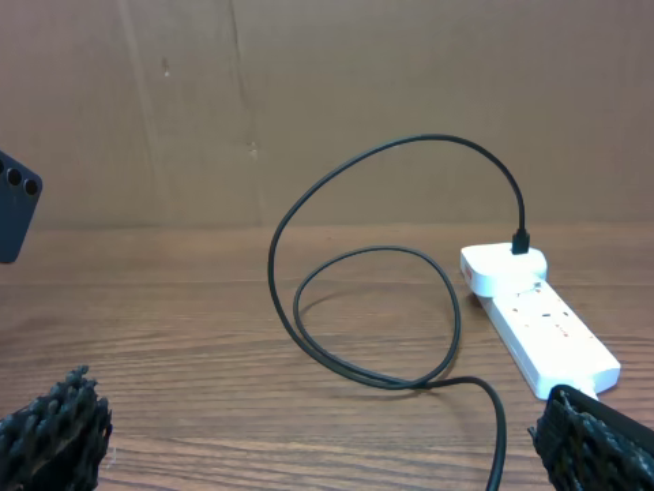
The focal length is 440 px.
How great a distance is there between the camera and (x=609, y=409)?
0.079m

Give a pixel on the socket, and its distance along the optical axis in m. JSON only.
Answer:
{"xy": [545, 325], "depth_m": 0.362}

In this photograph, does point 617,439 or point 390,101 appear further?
point 390,101

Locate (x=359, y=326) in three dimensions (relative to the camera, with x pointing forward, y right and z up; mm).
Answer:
(419, 30, -77)

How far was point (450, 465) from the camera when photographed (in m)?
0.282

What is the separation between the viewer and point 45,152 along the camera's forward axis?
645 mm

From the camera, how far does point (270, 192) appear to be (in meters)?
0.632

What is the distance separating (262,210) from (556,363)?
43.8 centimetres

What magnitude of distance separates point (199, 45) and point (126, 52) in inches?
3.94

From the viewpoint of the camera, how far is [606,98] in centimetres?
52.5

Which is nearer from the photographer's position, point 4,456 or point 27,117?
point 4,456

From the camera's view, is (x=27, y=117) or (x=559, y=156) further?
(x=27, y=117)

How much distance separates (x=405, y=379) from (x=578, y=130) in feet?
1.323

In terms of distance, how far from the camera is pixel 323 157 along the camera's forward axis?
0.599 m

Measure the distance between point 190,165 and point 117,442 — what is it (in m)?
0.404

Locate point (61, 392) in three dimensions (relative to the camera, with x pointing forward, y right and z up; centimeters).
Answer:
(8.2, -4.9, -2.7)

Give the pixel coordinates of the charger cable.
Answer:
(423, 139)

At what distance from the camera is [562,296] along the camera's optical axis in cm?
44.0

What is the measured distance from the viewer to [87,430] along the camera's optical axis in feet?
0.282

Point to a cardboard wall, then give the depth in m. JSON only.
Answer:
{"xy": [334, 82], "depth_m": 0.554}
